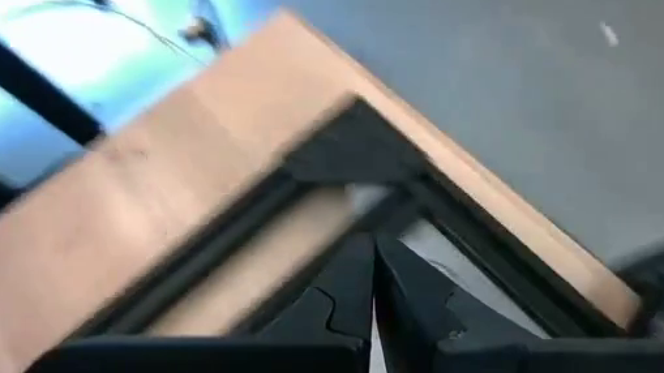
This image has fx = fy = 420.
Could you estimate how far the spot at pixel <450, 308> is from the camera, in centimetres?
6.6 centimetres
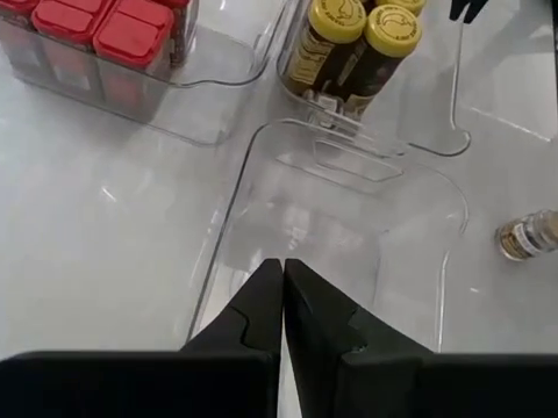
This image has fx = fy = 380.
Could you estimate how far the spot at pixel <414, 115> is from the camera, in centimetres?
45.8 centimetres
